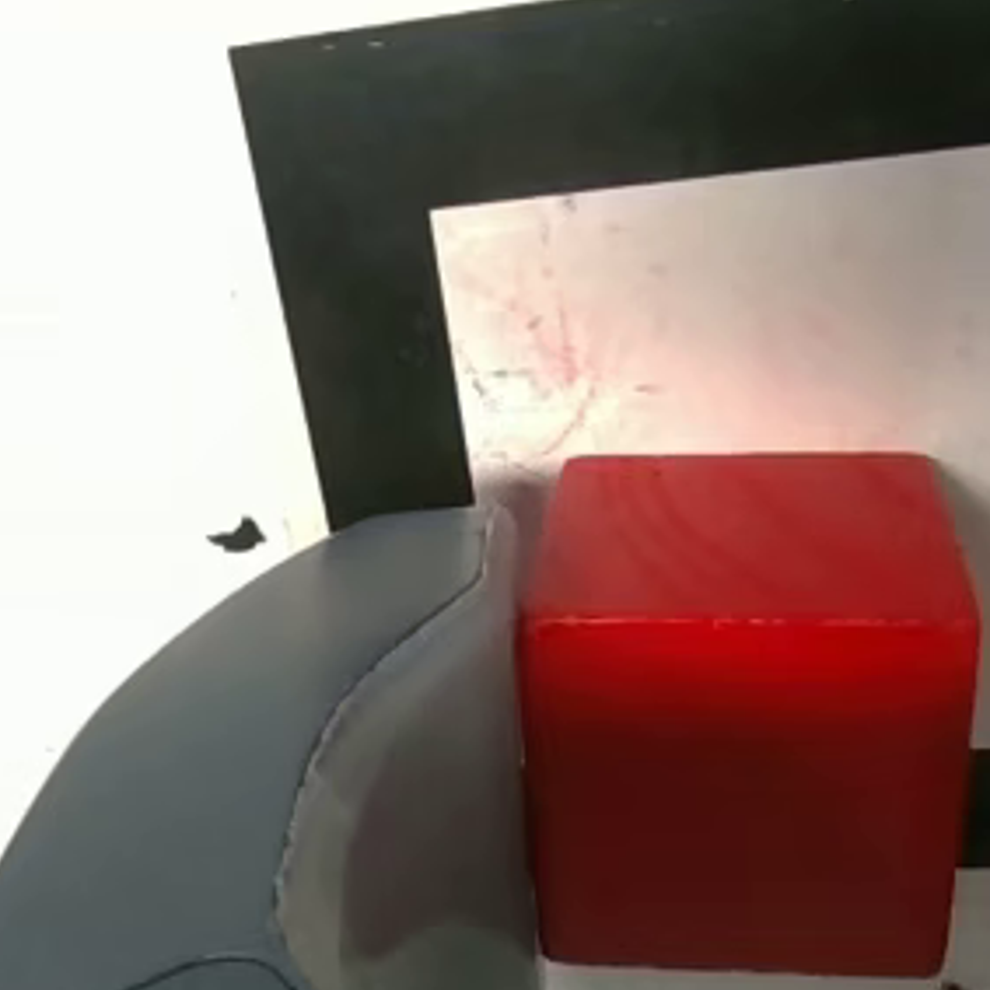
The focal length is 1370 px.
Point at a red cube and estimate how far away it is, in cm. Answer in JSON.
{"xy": [753, 627], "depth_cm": 11.6}
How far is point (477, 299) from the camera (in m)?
0.147
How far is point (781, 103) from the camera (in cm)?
13.3
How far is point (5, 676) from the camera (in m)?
0.180
